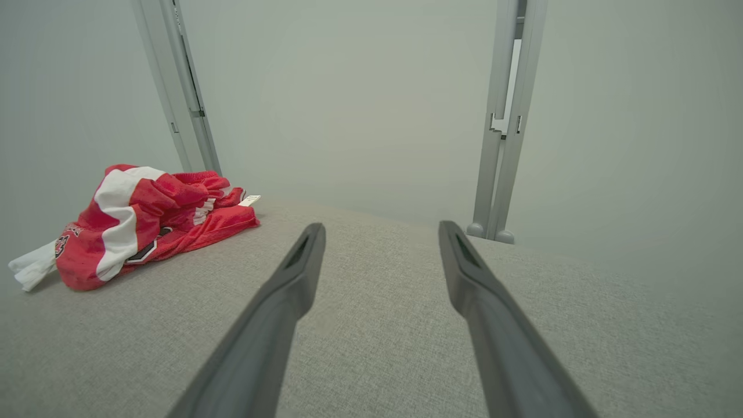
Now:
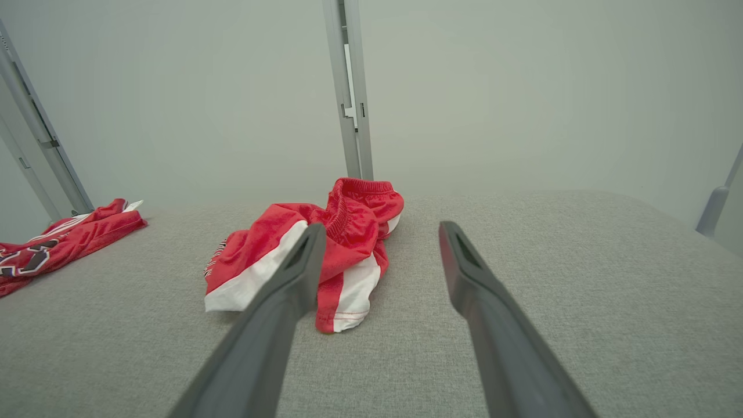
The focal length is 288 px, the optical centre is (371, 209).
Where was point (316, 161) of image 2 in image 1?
[441, 176]
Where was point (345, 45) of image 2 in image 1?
[515, 41]
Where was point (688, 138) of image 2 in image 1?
out of view
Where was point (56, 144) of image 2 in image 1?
[202, 114]
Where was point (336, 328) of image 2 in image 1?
out of view
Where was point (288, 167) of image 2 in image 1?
[408, 177]
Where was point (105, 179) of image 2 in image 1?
[235, 153]
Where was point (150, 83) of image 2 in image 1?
[289, 69]
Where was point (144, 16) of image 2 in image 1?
out of view
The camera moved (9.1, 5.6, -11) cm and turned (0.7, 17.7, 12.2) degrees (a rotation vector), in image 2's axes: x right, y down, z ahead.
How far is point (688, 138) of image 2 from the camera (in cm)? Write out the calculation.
In image 1: out of view, so can't triangulate
Depth by eye ~ 67.0 cm
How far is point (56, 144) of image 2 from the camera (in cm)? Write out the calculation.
In image 1: (202, 114)
Lens distortion: too large to triangulate
Depth by eye ~ 91.4 cm
